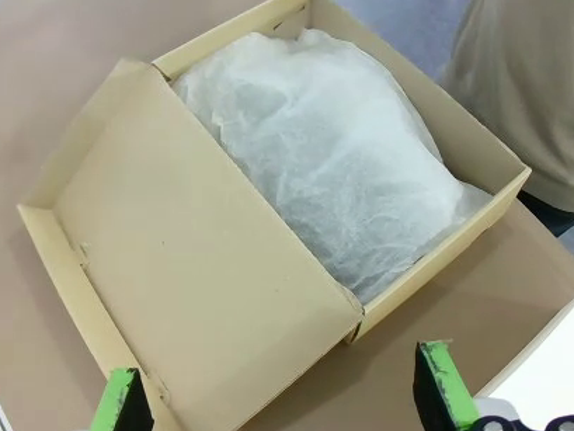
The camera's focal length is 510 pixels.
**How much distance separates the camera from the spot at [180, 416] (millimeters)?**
About 436 millimeters

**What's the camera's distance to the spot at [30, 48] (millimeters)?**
About 682 millimeters

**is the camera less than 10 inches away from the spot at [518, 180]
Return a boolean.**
False

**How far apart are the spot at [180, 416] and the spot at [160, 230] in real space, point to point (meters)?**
About 0.173 meters

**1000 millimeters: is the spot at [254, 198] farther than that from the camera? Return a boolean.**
False

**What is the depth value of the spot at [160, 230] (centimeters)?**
About 45.8 centimeters

